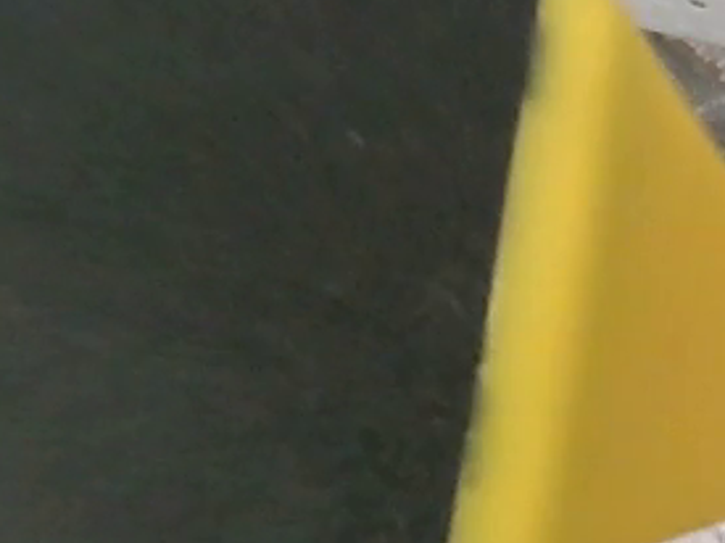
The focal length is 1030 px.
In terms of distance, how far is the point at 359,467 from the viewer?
49mm

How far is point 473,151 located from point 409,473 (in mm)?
17

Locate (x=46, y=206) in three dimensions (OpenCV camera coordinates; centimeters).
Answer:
(-1.4, -0.3, 4.9)

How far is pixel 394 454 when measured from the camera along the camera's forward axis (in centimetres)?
5.0

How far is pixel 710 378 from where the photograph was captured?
0.062 m

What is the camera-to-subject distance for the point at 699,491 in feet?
0.204

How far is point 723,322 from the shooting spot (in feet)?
0.204

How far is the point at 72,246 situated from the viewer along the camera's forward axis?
0.160 ft

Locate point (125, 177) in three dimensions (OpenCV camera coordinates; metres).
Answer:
(-0.011, -0.004, 0.050)

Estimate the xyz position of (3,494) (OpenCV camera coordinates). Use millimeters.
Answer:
(-16, 10, 47)

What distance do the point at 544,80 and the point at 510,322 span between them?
13mm

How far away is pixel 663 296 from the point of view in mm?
57

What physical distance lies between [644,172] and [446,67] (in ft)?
0.040

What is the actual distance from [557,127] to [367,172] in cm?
1.0

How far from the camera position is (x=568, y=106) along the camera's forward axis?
2.10 inches

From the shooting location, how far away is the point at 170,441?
48 mm

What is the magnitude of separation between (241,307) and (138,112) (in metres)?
0.011
